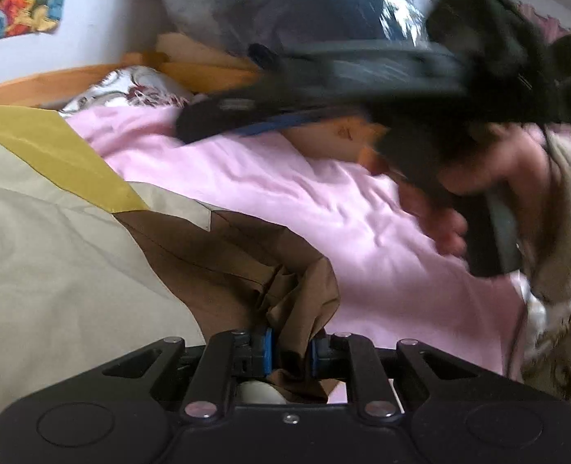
Distance between pixel x=382, y=285 and pixel x=330, y=217 please
Measure in cm. Return JSON.

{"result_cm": 12.1}

For pixel x=365, y=280 and pixel x=370, y=184, whose distance to the camera is larger? Return JSON.

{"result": "pixel x=370, y=184"}

How far is pixel x=382, y=285 from where the picture was taken (cm)? Return JSON.

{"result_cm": 25.5}

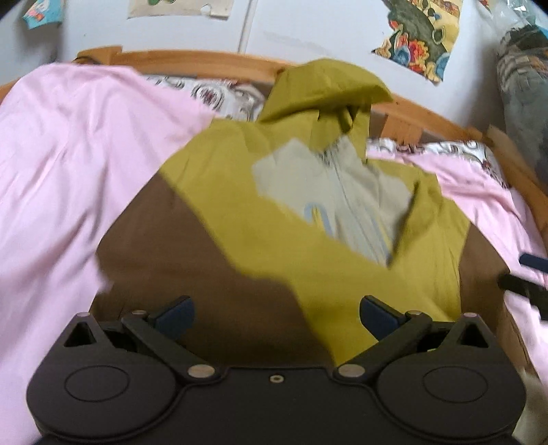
Distance between pixel x=232, y=148 and pixel x=443, y=210 please
Measure in cm. Return JSON.

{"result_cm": 35.7}

For pixel x=232, y=148 and pixel x=443, y=210, whose distance to the camera is larger? Return JSON.

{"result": "pixel x=443, y=210"}

How far is pixel x=427, y=106 from where the picture was taken (cm)? Return JSON.

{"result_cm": 58.0}

